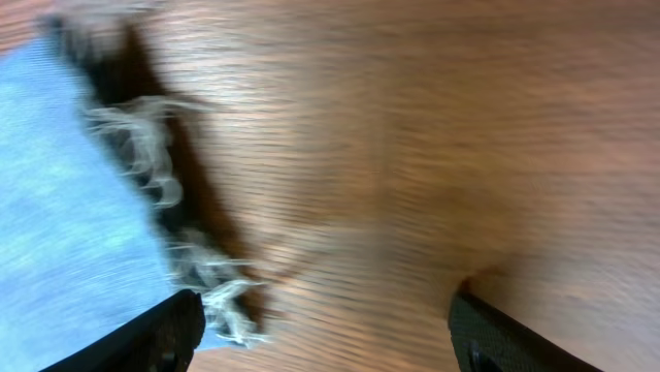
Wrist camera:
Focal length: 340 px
required lateral move for the blue cloth at (84, 262):
left
